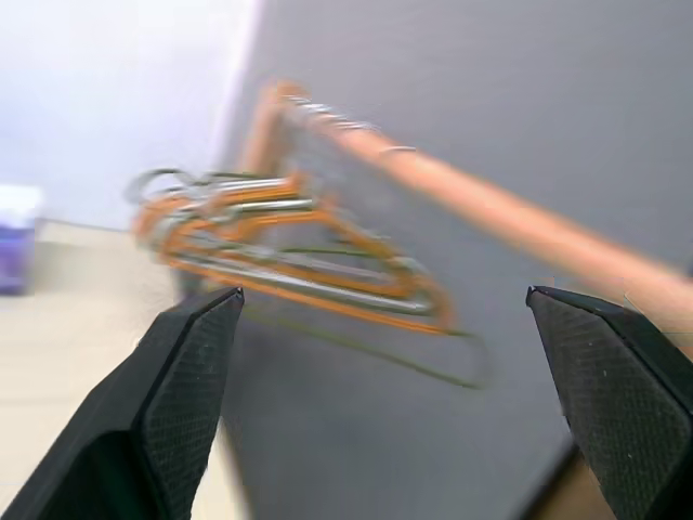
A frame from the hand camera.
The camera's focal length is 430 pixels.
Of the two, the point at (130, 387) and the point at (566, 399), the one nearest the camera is the point at (130, 387).
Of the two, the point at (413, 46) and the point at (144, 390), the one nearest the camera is the point at (144, 390).
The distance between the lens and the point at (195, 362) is 7 cm.
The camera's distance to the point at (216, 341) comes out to 9 cm.
